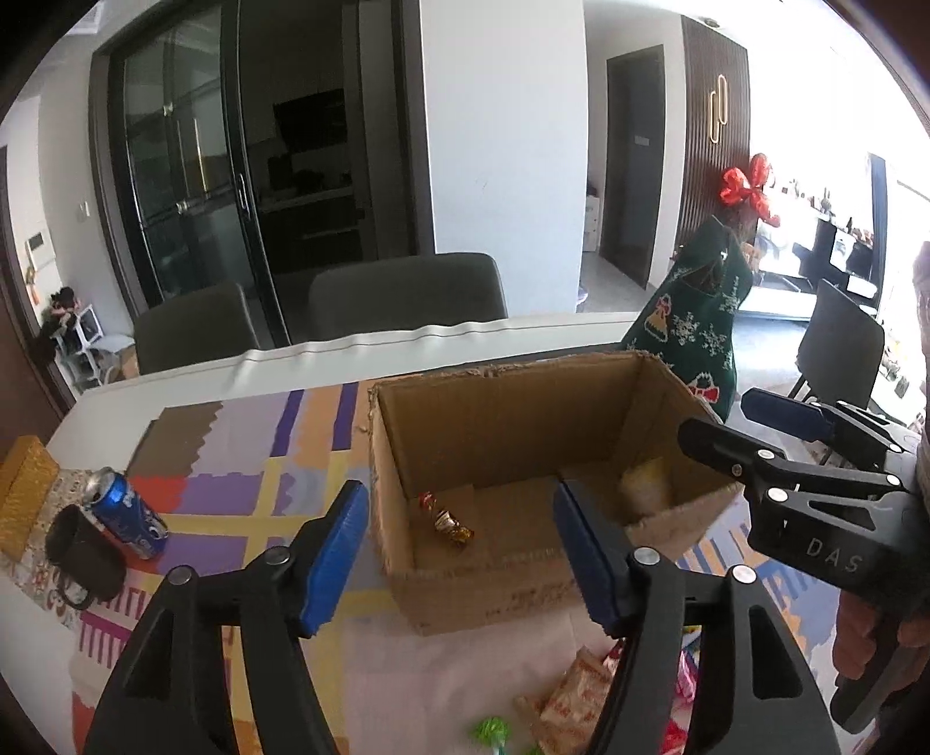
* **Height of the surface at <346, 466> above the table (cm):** 0.0
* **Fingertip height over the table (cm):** 19.0
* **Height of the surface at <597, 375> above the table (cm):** 13.4
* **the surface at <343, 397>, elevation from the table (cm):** 0.0
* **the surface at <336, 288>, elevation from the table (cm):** 8.0
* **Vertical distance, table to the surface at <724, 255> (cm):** 21.9
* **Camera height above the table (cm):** 29.9
